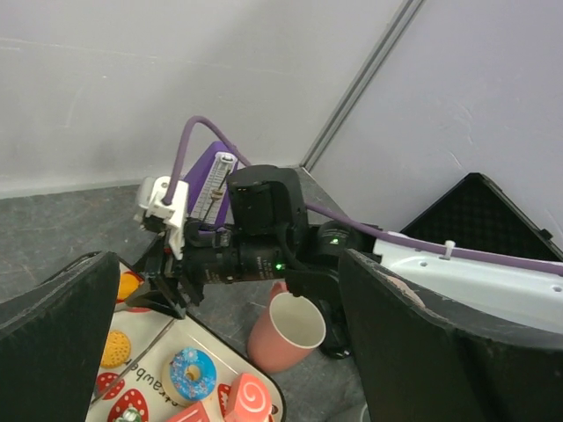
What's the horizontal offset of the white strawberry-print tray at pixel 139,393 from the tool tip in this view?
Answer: left 4.3 inches
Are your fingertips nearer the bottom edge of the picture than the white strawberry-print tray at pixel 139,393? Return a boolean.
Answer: false
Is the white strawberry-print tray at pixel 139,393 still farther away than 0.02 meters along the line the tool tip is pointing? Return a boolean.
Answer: true
